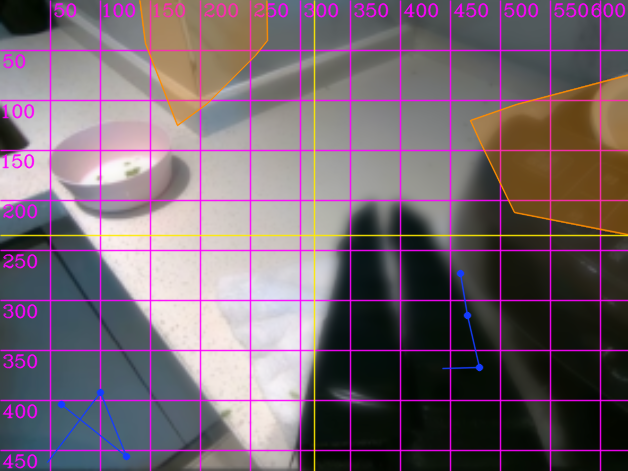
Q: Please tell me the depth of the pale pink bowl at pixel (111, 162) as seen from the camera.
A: 0.521 meters
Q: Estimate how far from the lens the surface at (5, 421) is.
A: 0.644 meters
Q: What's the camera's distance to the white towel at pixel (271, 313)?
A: 0.355 meters
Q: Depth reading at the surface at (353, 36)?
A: 0.661 meters
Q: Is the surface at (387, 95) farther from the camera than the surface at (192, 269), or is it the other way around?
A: the surface at (387, 95)
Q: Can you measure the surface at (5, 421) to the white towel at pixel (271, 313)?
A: 0.523 meters
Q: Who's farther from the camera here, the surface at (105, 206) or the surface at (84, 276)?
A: the surface at (84, 276)
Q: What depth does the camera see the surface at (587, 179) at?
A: 0.173 meters
